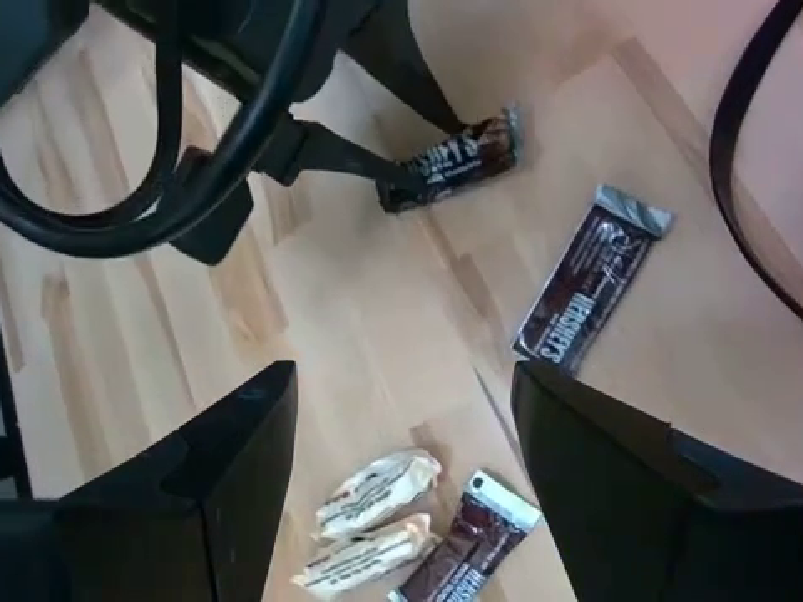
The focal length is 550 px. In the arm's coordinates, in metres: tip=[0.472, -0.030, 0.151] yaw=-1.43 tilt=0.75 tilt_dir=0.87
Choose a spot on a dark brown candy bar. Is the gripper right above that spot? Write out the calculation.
Dark brown candy bar: pixel (624, 224)
Where the gripper would land: (574, 392)
Offset right in the image ≈ 0.026 m
Offset up in the image ≈ 0.068 m
Image right, in the arm's axes = (cos(yaw), sin(yaw)) = (cos(-1.43), sin(-1.43)) = (0.140, -0.990)
Image up, in the arm's axes = (-sin(yaw), cos(yaw)) = (0.990, 0.140)
Move = offset right × image right + offset up × image up = 0.026 × (0.140, -0.990) + 0.068 × (0.990, 0.140) = (0.071, -0.016) m
New position = tip + move = (0.472, -0.030) + (0.071, -0.016) = (0.543, -0.046) m
Length of the move = √(0.071² + (-0.016)²) = 0.073 m
Lined up (within 0.02 m)? 0.073 ≥ 0.02, so no
